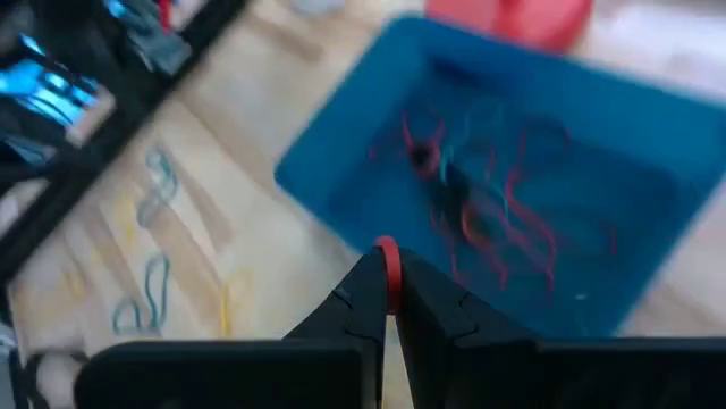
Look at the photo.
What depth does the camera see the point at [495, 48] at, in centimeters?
27.8 centimeters.
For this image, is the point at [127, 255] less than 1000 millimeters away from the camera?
Yes.
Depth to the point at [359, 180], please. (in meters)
About 0.352 meters from the camera.
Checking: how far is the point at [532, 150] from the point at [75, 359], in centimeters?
I'd say 53.4 centimeters.
